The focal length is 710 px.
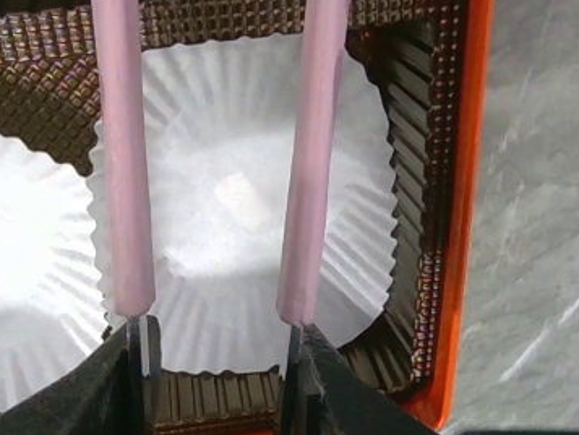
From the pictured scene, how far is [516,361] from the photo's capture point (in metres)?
0.252

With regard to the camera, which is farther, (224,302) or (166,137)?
(224,302)

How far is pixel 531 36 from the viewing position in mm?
195

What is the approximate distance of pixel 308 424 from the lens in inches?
4.08

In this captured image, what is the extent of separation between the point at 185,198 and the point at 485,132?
0.289ft

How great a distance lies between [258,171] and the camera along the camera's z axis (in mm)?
193

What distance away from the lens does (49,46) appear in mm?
128

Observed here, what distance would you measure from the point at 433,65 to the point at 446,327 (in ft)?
0.207

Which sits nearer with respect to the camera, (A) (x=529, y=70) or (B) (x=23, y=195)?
(B) (x=23, y=195)

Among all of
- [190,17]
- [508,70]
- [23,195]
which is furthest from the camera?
[508,70]

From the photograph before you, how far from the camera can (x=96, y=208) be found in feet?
0.569

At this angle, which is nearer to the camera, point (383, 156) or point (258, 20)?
point (258, 20)

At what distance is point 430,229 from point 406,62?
0.123 ft

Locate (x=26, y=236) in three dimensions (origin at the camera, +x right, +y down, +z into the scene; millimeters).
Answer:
(-71, 5, 186)

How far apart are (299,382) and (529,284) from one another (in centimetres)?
13.9

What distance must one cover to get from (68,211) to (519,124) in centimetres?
12.9

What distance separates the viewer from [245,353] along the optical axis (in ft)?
0.631

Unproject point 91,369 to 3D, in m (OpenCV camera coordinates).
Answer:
(-0.032, 0.024, 0.110)

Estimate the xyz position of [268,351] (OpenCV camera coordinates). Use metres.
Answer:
(-0.006, 0.037, 0.193)

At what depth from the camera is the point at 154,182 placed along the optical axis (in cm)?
18.8

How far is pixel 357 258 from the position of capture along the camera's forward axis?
196 mm

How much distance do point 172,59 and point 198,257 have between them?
6.2 centimetres

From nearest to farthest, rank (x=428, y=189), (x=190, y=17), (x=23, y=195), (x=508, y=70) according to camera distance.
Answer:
(x=190, y=17)
(x=428, y=189)
(x=23, y=195)
(x=508, y=70)
